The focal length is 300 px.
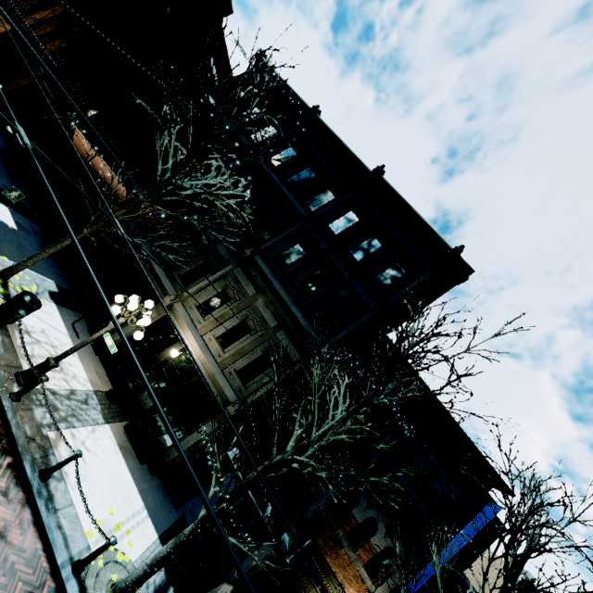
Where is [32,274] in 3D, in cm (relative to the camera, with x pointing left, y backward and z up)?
(968, -1089, 80)

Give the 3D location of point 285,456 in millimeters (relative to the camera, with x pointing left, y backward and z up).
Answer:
(259, -7203, -3883)

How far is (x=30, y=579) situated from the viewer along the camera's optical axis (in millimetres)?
5348

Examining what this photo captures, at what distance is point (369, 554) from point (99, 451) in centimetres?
910

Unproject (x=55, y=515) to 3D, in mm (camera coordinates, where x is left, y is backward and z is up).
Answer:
(5126, -6297, -4654)

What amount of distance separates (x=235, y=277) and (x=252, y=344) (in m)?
2.94

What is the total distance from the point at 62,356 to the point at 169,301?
4389mm

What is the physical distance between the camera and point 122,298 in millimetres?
8281

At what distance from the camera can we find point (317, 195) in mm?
14383

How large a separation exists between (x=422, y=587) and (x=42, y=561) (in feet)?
34.5

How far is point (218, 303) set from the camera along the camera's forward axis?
12.3 metres

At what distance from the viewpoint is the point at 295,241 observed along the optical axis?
43.3ft

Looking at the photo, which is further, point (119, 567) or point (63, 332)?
point (63, 332)

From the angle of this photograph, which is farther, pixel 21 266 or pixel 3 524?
pixel 21 266

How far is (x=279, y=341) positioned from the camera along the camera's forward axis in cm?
1161

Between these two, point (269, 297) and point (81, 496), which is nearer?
point (81, 496)

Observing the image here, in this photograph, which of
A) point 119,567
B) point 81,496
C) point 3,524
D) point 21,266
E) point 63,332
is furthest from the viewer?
point 63,332

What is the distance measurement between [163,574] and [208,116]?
1280cm

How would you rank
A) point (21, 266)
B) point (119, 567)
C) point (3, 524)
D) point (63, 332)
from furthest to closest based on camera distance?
point (63, 332) → point (21, 266) → point (119, 567) → point (3, 524)

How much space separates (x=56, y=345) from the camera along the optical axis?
31.9ft

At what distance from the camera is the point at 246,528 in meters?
14.5

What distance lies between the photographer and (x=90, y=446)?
331 inches

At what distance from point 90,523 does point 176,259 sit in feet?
31.1
